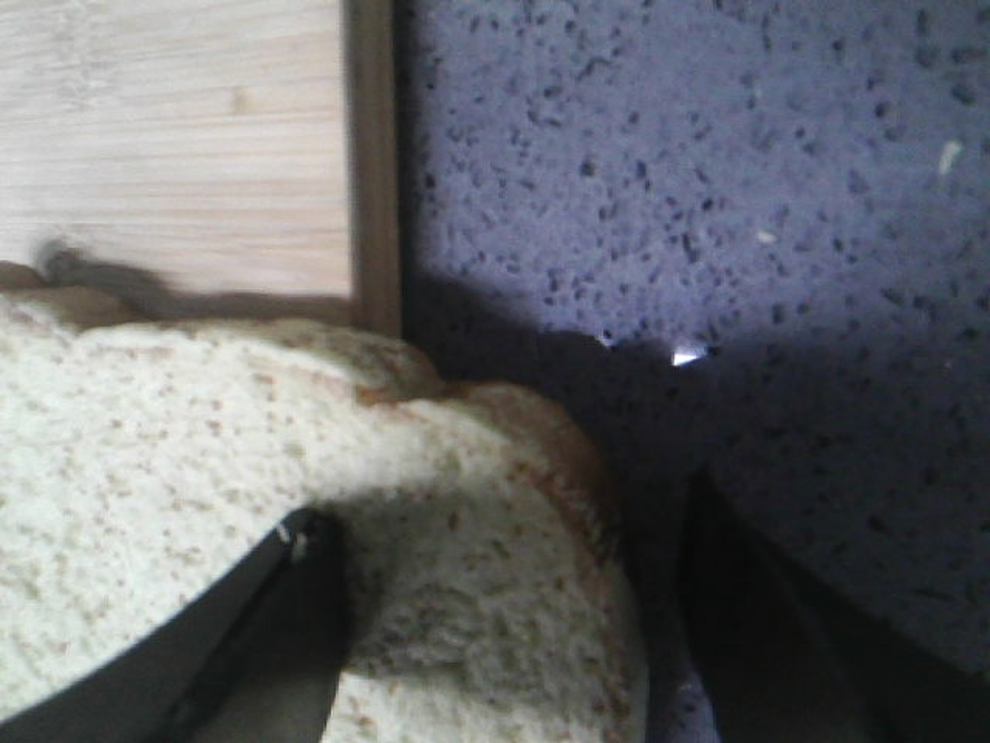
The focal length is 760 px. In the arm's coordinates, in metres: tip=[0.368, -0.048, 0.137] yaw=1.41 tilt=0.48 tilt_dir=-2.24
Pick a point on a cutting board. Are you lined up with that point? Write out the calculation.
Cutting board: pixel (197, 147)
Going straight down, the gripper lands at: (509, 562)
Offset right in the picture ≈ -0.064 m
Offset up in the picture ≈ 0.068 m
Picture right, in the arm's axes = (cos(yaw), sin(yaw)) = (cos(1.41), sin(1.41)) = (0.160, 0.987)
Picture up, in the arm's axes = (-sin(yaw), cos(yaw)) = (-0.987, 0.160)
Move = offset right × picture right + offset up × picture up = -0.064 × (0.160, 0.987) + 0.068 × (-0.987, 0.160) = (-0.077, -0.052) m
Target = tip + move = (0.368, -0.048) + (-0.077, -0.052) = (0.291, -0.100) m
Distance to move = √((-0.077)² + (-0.052)²) = 0.093 m
Lined up (within 0.02 m)? 0.093 ≥ 0.02, so no
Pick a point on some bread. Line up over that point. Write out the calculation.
Bread: pixel (163, 440)
Going straight down, the gripper lands at: (509, 562)
Offset right in the picture ≈ -0.061 m
Offset up in the picture ≈ 0.016 m
Picture right, in the arm's axes = (cos(yaw), sin(yaw)) = (cos(1.41), sin(1.41)) = (0.160, 0.987)
Picture up, in the arm's axes = (-sin(yaw), cos(yaw)) = (-0.987, 0.160)
Move = offset right × picture right + offset up × picture up = -0.061 × (0.160, 0.987) + 0.016 × (-0.987, 0.160) = (-0.026, -0.058) m
Target = tip + move = (0.368, -0.048) + (-0.026, -0.058) = (0.342, -0.106) m
Distance to move = √((-0.026)² + (-0.058)²) = 0.064 m
Lined up before moving (within 0.02 m)? 0.064 ≥ 0.02, so no
